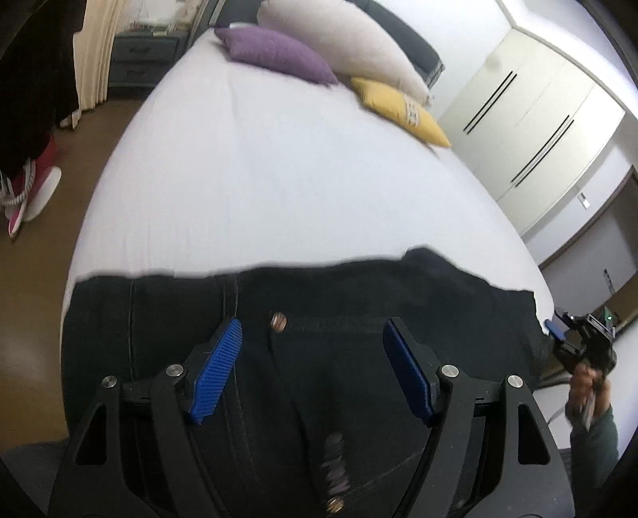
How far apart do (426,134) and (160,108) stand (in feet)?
2.99

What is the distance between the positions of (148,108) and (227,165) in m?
0.20

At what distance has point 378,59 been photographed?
0.87 meters

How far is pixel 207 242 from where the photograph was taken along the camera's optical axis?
18.5cm

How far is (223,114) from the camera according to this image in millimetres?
316

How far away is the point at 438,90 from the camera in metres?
1.95

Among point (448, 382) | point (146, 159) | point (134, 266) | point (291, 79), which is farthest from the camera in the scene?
point (291, 79)

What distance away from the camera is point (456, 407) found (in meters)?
0.05

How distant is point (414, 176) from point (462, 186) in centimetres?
46.4

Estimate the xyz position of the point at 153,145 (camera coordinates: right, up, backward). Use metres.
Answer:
(-0.184, 0.129, -0.215)

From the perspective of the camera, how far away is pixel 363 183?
0.37 meters

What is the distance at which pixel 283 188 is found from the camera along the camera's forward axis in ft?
0.88

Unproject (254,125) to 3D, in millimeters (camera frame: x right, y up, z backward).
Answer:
(-94, 205, -332)

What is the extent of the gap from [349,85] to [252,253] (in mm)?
1200

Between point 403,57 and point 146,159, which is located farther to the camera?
point 403,57

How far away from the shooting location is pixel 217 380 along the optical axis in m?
0.08

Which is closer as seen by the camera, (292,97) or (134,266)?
(134,266)

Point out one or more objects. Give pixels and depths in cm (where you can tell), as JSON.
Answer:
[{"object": "nightstand", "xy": [144, 55]}, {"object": "white bed", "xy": [278, 179], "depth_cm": 27.5}]
